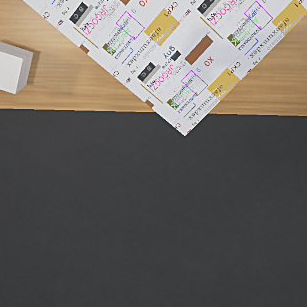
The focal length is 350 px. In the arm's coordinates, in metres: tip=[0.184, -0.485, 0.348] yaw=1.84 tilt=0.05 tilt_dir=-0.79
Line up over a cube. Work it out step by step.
Cube: pixel (5, 67)
Where the gripper would land: (144, 65)
Gap right in the picture ≈ -0.119 m
Gap up in the picture ≈ 0.007 m
Picture right, in the arm's axes = (cos(yaw), sin(yaw)) = (cos(1.84), sin(1.84)) = (-0.266, 0.964)
Picture up, in the arm's axes = (-sin(yaw), cos(yaw)) = (-0.964, -0.266)
Move = gap right × picture right + gap up × picture up = -0.119 × (-0.266, 0.964) + 0.007 × (-0.964, -0.266) = (0.025, -0.117) m
Goal = tip + move = (0.184, -0.485) + (0.025, -0.117) = (0.209, -0.602) m
Distance to move = √(0.025² + (-0.117)²) = 0.120 m
Lined up before moving (within 0.02 m)? 0.120 ≥ 0.02, so no
